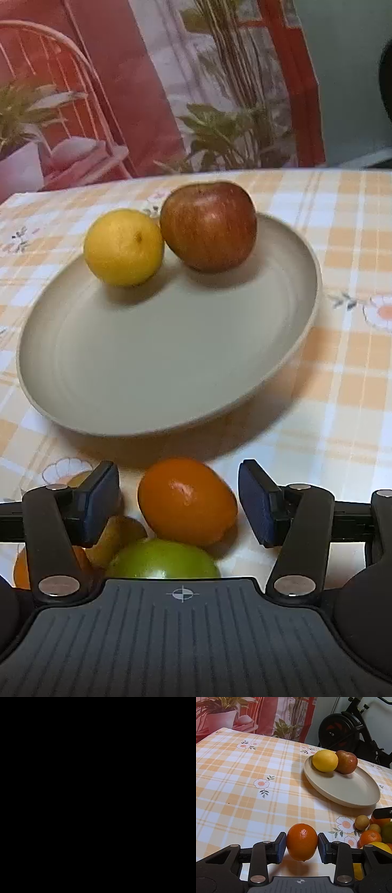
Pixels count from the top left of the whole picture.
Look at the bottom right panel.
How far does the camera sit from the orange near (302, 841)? 135mm
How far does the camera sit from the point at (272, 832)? 209mm
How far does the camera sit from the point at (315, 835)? 143mm
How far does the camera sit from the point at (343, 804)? 262mm
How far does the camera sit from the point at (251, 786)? 273mm
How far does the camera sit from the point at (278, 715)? 745mm
